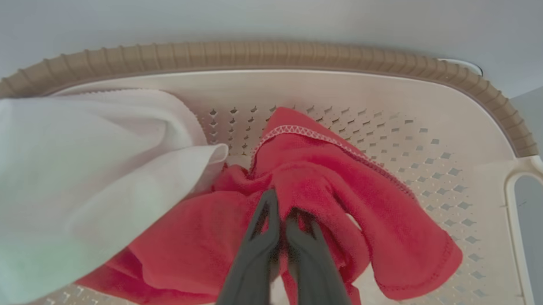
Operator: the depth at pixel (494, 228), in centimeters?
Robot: 15.8
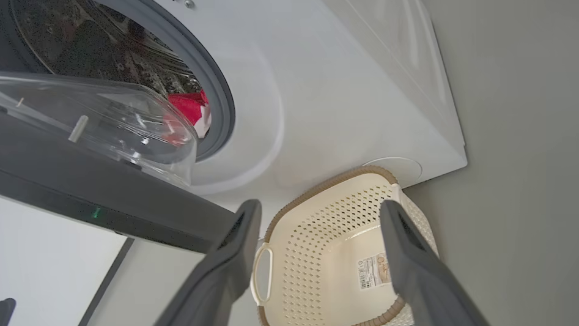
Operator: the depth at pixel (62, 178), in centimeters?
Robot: 18.2
